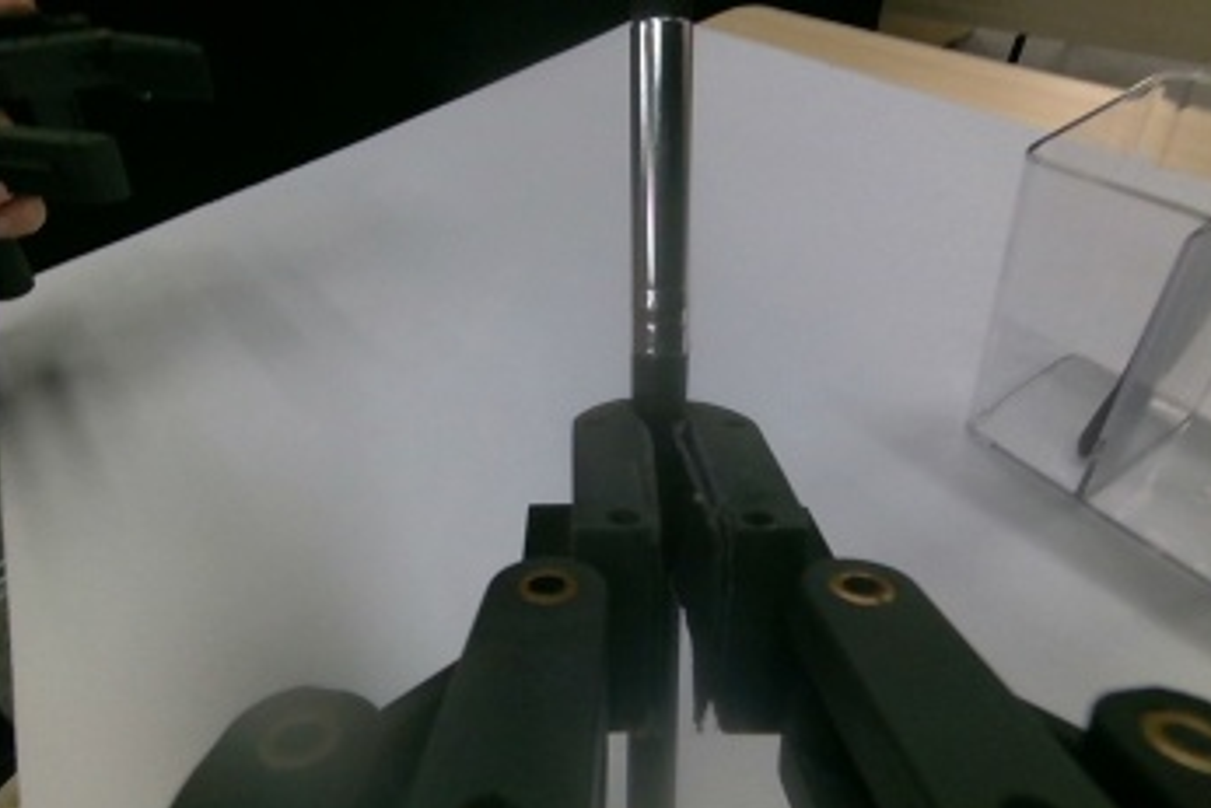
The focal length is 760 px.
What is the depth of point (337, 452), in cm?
30.5
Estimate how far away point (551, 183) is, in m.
0.43
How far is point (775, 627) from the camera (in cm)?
7.7
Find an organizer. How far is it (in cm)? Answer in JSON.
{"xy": [1156, 393], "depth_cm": 18.9}
